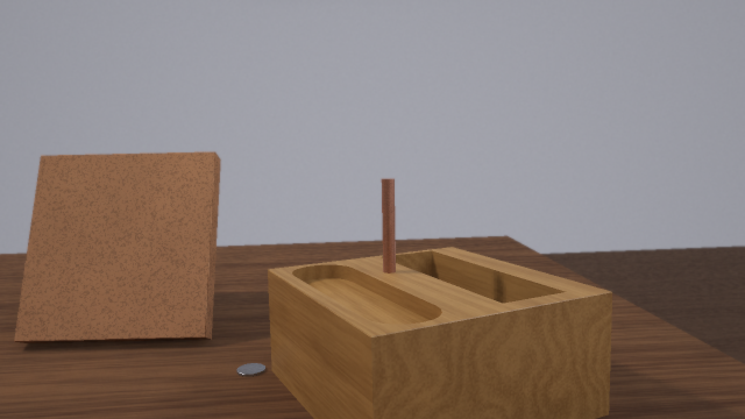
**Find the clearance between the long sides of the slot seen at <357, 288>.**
~43 mm.

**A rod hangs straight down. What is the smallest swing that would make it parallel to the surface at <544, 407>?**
~0°.

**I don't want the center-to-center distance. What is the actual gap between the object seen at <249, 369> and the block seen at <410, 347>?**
~5 mm.

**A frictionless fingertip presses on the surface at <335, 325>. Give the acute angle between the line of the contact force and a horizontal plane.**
~0°.

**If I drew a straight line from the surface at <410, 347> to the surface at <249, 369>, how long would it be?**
~185 mm.

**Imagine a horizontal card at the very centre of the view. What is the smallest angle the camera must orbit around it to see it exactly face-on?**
~83°.

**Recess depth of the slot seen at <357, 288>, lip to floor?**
~10 mm.

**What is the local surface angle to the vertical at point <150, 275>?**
~24°.

